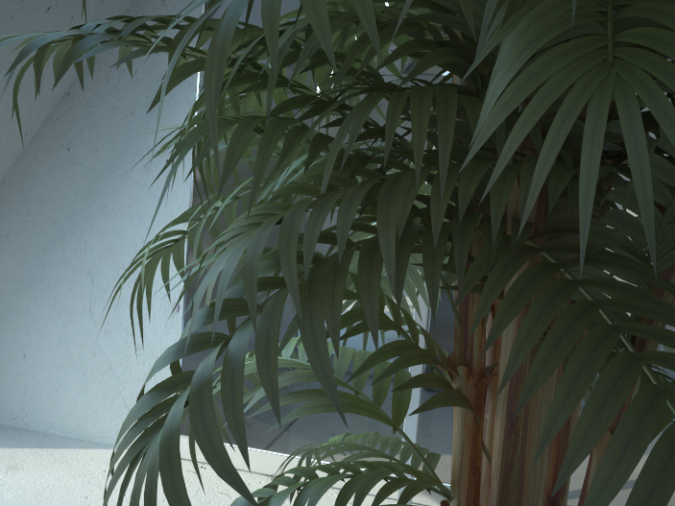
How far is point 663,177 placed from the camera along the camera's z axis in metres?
0.55

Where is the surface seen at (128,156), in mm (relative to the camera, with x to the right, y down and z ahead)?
(-517, -239, 2084)

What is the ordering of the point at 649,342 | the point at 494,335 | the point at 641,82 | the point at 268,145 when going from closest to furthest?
the point at 641,82, the point at 494,335, the point at 268,145, the point at 649,342

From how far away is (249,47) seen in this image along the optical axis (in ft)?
1.97

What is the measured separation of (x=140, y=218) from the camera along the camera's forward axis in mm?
2094

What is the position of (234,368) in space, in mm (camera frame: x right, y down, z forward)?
(-61, 68, 505)

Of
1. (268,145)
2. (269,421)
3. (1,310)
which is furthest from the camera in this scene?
(1,310)

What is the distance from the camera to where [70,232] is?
2.15 m

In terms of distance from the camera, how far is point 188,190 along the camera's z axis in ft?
6.74

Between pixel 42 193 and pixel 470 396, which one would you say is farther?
pixel 42 193

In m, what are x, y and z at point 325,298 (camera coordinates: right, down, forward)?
(-0.01, 0.03, 0.52)

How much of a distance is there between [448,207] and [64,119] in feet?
5.37

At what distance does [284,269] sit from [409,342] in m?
0.23

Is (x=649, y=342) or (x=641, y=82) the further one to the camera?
(x=649, y=342)

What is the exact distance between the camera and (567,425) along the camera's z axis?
75 centimetres

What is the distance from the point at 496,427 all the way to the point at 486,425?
0.10 meters

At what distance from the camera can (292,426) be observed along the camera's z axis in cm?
205

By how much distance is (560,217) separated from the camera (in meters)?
0.67

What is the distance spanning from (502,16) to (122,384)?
183 cm

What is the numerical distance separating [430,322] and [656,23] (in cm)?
141

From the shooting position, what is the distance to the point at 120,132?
82.0 inches

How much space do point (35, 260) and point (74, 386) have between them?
340 millimetres
